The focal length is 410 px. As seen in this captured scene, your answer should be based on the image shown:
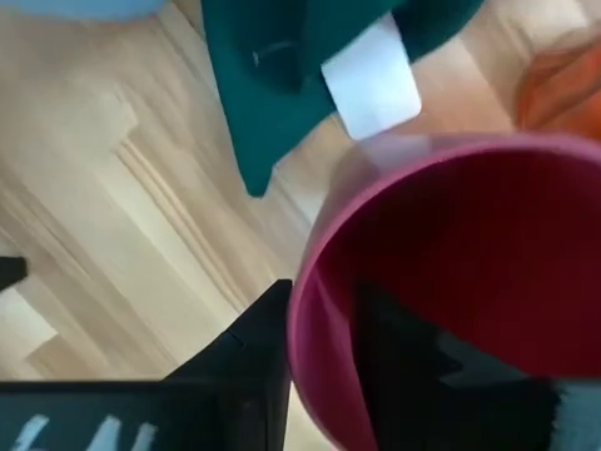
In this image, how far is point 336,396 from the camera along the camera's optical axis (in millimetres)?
95

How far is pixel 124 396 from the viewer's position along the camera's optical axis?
34mm

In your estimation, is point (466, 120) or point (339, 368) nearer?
point (339, 368)

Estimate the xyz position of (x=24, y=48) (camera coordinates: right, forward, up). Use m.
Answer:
(-0.134, 0.190, 0.086)

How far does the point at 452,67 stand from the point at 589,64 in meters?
0.061

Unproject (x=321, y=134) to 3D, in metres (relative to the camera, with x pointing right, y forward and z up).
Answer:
(0.010, 0.194, 0.043)

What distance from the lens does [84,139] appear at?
20.2 cm

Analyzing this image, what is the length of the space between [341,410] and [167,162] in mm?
153

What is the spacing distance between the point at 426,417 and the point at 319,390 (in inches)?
1.27

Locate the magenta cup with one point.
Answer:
(505,276)

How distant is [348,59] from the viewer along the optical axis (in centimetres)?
17.8

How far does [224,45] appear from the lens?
16.9cm

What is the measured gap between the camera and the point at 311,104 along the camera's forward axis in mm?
182

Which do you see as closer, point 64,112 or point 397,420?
point 397,420

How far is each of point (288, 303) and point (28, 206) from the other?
0.646 ft

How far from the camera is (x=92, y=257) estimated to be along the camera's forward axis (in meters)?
0.220

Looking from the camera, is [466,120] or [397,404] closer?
[397,404]

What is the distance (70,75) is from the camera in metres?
0.193
